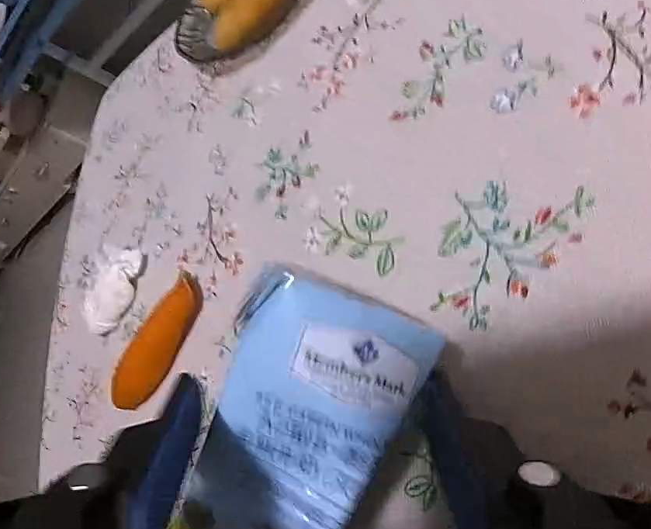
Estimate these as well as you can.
Input: Depth to the pale blue carton seen at (336, 413), please. Answer in a sentence.
Output: The pale blue carton seen at (336, 413) is at a depth of 10.6 centimetres.
Input: What's the depth of the point at (206, 223) in this frame? Answer in a sentence.
Output: Along the camera's viewing axis, the point at (206, 223) is 23.4 centimetres out.
Input: Measure how far the pale blue carton seen at (336, 413) and the point at (514, 140) are from each other. Answer in a sentence.
Output: Measured point to point, the pale blue carton seen at (336, 413) and the point at (514, 140) are 9.6 centimetres apart.
Input: Say the depth of the point at (116, 518). Answer in a sentence.
Output: Relative to the camera, the point at (116, 518) sits at a depth of 6.9 centimetres.
Input: Is the point at (257, 9) farther from the camera than the point at (514, 140)? True or false?
Output: True.
Input: How far apart, point to point, are the point at (116, 518) and the point at (121, 123)? Answer in a sentence.
Output: The distance of the point at (116, 518) from the point at (121, 123) is about 36.9 centimetres.
Input: Compute the depth of the point at (121, 123) in camera coordinates. Answer in a sentence.
Output: In this image, the depth of the point at (121, 123) is roughly 36.9 centimetres.
